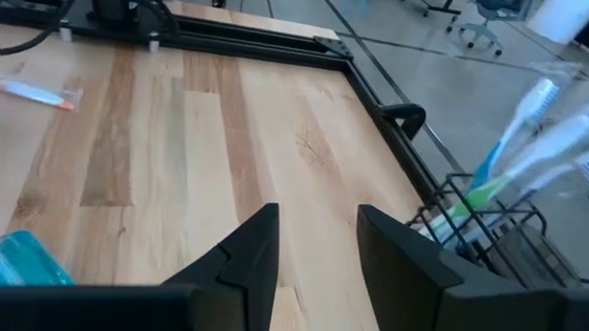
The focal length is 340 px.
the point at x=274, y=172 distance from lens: 37.2 centimetres
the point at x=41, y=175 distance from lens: 28.5 centimetres
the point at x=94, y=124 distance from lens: 34.3 centimetres
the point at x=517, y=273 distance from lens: 27.7 centimetres
